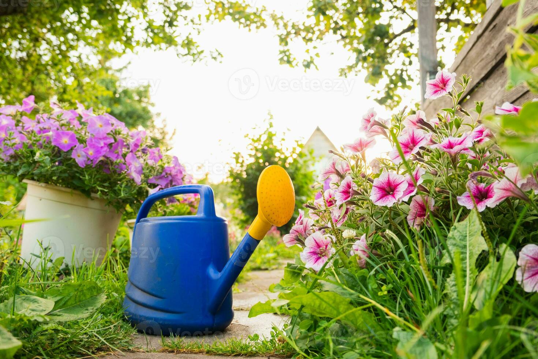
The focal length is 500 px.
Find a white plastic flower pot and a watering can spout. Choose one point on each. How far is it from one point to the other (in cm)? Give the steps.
White plastic flower pot: pixel (67, 225), depth ≈ 133.2 cm
Watering can spout: pixel (264, 221), depth ≈ 99.9 cm
Offset in the image plane ≈ 52.5 cm
Depth offset = 133.2 - 99.9 = 33.3 cm
Straight-line distance = √(offset in the image plane² + depth offset²) = √(52.5² + 33.3²) = 62.2 cm
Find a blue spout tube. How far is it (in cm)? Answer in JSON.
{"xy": [232, 271], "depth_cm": 100.2}
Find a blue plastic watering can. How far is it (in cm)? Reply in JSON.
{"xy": [195, 259], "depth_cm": 102.4}
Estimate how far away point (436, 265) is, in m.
0.759
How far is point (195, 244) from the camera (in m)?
1.027
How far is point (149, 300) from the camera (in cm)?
102.3
